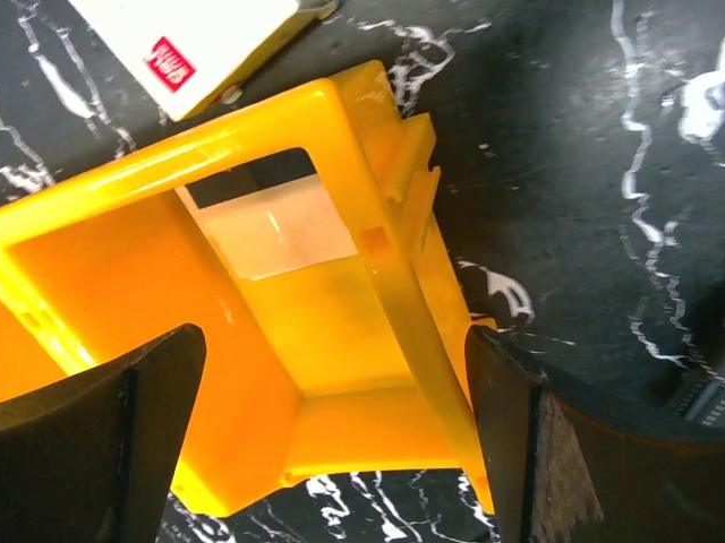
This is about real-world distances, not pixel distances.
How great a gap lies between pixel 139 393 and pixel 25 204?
0.064 metres

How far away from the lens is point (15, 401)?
0.087m

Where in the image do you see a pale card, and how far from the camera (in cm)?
(274, 226), 19.6 cm

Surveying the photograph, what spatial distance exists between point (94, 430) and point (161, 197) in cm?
12.5

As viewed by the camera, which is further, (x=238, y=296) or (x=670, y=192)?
(x=238, y=296)

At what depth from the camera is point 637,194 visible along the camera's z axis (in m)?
0.166

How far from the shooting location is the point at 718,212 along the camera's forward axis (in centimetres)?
16.4

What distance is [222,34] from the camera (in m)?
0.133

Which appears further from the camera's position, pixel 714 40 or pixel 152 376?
pixel 714 40

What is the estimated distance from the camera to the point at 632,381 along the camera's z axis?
0.212m

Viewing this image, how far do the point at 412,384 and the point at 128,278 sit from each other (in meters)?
0.130

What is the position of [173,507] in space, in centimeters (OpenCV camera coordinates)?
(-15.1, 18.9, 38.6)

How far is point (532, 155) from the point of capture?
167mm

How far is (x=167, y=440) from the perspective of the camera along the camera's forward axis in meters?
0.119

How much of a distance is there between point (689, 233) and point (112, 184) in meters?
0.181

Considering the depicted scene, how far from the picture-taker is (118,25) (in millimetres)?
137

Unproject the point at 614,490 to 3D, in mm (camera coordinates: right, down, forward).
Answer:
(33, 29, 65)

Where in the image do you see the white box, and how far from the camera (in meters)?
(181, 34), 0.135 meters

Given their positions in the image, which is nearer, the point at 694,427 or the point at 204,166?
the point at 694,427
